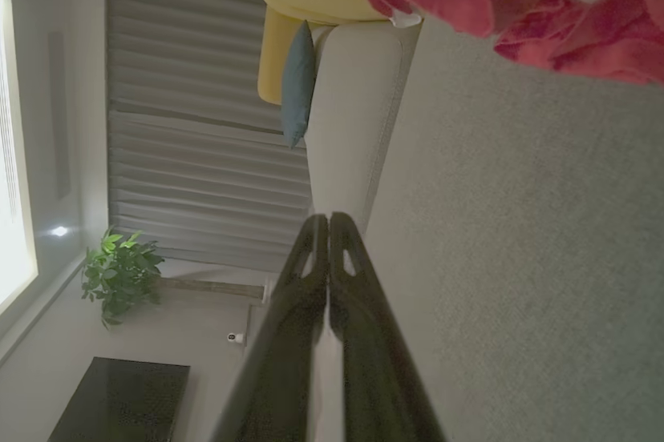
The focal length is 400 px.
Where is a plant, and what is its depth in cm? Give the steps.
Location: (119, 272)
Edge pixels: (116, 324), (125, 240)
Apparent size = √((125 - 116)² + (324 - 240)²) = 84 px
Actual size ≈ 73.6 cm
Depth = focal length · actual size / apparent size = 400 · 73.6 / 84 = 350.5 cm
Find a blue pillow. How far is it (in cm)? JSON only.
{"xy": [301, 62], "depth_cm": 174.3}
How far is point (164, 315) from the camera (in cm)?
357.6
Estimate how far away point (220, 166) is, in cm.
404.6
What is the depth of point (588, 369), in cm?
15.1
